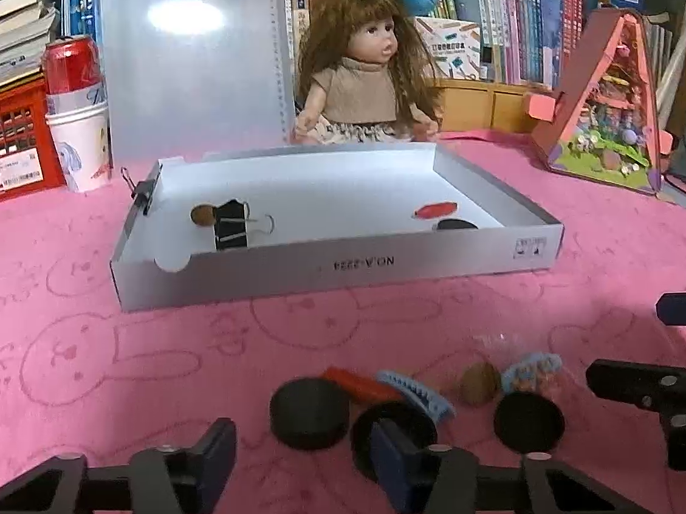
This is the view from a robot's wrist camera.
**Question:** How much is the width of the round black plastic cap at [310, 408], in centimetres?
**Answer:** 3.2 cm

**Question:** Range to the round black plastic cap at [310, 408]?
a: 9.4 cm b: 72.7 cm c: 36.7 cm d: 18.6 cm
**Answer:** d

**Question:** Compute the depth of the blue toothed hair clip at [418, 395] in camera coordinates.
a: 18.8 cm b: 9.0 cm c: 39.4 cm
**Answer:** a

